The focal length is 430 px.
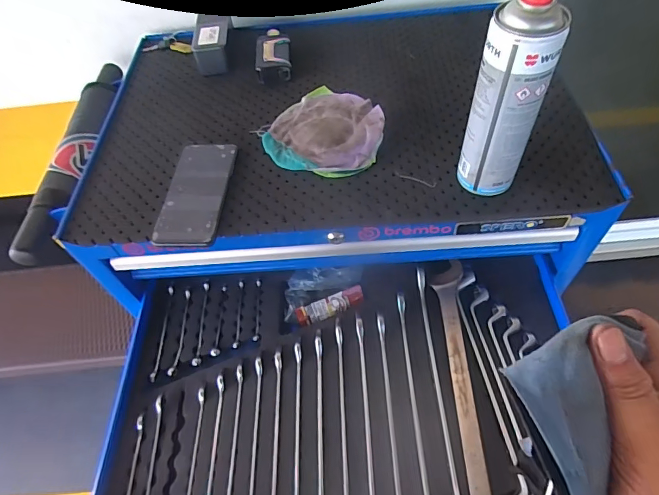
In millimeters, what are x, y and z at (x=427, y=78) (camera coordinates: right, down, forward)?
(146, -253, 642)

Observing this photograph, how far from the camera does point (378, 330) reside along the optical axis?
1.894 feet

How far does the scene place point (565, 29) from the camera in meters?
0.364

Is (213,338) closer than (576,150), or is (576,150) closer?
(576,150)

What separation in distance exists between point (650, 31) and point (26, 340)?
291.2 centimetres

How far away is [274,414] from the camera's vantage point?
537mm

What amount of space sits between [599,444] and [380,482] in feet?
1.128

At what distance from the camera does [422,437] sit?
50.2cm

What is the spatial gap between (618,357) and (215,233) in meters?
0.404

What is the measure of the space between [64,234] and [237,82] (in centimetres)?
33.7

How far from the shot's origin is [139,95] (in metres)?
0.682

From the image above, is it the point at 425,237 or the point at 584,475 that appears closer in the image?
the point at 584,475

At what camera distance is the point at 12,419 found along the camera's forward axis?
1492mm

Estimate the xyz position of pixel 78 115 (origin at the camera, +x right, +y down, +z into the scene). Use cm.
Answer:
(-42.2, -22.2, 72.1)

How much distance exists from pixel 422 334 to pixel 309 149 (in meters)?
0.285

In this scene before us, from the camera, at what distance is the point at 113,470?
0.514 metres

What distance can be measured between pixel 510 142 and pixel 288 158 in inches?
10.49

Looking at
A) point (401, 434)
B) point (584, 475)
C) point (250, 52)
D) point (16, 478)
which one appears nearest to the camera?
point (584, 475)

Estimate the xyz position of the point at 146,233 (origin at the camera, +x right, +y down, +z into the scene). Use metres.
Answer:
(-0.220, -0.017, 0.514)

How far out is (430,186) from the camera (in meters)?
0.521

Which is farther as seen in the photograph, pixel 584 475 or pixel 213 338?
pixel 213 338

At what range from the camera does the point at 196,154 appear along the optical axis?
572 mm

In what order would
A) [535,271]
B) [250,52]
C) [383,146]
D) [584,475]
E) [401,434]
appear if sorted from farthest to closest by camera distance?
[250,52], [535,271], [383,146], [401,434], [584,475]
